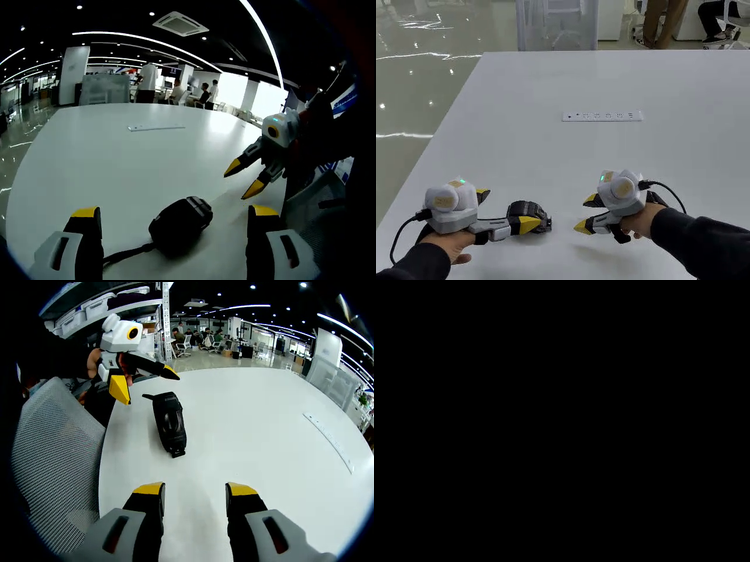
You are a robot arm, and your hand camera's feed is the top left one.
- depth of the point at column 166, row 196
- 8.8 inches
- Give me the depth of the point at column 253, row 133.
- 33.1 inches
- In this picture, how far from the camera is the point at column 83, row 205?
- 5.9 inches
